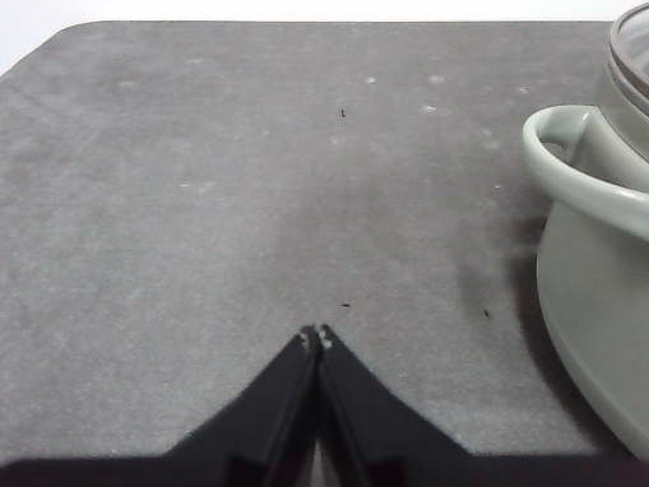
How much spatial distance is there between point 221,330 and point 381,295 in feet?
0.29

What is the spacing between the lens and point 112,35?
27.33 inches

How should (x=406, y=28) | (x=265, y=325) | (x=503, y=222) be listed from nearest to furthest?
(x=265, y=325), (x=503, y=222), (x=406, y=28)

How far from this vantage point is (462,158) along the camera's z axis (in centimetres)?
43.8

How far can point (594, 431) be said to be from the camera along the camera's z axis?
0.25m

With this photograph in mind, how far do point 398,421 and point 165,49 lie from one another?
25.34 inches

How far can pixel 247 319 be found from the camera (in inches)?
11.84

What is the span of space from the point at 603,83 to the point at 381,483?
0.20 m

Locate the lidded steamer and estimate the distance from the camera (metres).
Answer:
(638, 292), 0.200 metres

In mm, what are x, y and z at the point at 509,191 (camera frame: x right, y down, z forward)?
(127, -36, 400)

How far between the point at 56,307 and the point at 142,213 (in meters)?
0.09

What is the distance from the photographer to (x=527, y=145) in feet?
0.65

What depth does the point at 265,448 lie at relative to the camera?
0.08 meters

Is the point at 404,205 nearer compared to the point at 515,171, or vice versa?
the point at 404,205

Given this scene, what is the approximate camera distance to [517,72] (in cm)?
57.9

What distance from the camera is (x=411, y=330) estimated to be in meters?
0.29

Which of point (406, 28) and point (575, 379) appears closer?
point (575, 379)

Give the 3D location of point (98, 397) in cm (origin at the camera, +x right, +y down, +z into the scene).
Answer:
(-10.1, 6.9, 26.1)
